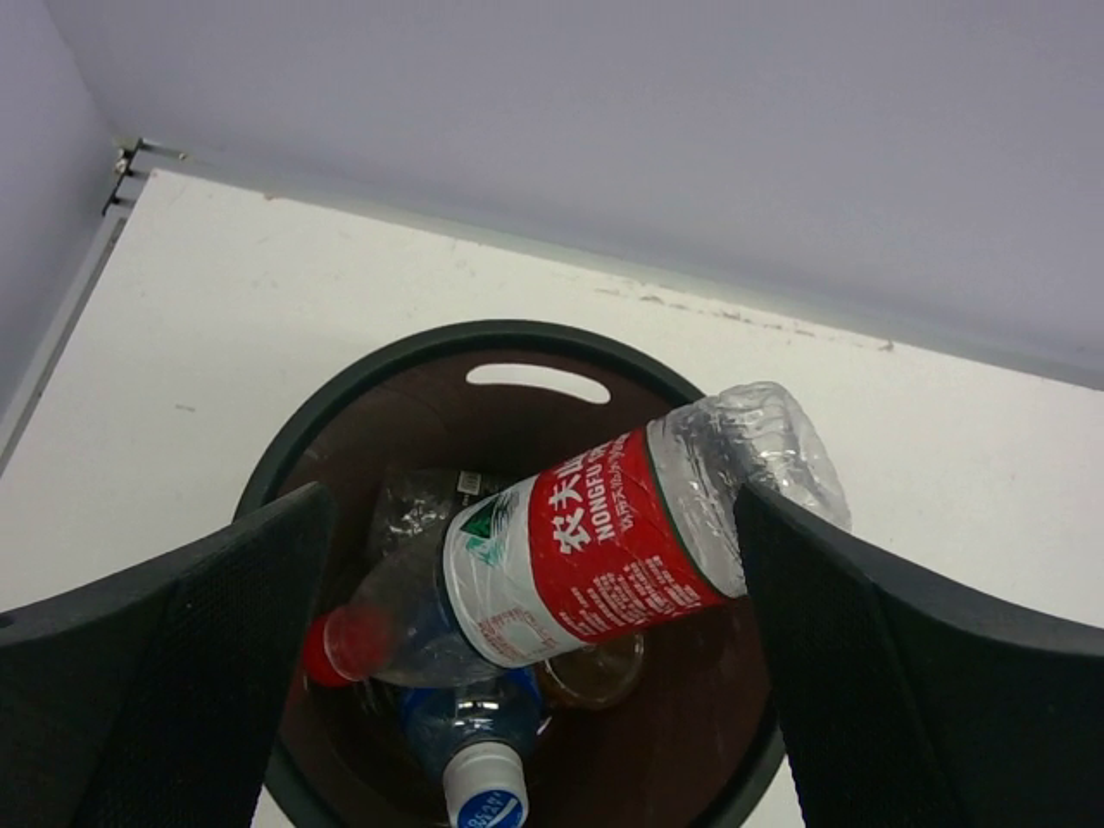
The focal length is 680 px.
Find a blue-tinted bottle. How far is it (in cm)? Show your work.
Pixel: (468, 768)
Opposite edges: (423, 766), (533, 745)
Span in pixels = sqrt((533 - 423)^2 + (766 - 745)^2) = 112 px
True span ≈ 4.5 cm
Distance from the camera = focal length * true span / span in pixels = 680 * 4.5 / 112 = 27.3 cm
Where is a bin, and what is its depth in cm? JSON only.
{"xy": [518, 330], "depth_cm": 25.8}
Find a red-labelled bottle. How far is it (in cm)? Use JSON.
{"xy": [602, 551], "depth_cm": 20.1}
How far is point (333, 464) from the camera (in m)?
0.256
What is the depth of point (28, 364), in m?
0.464
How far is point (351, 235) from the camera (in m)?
0.550
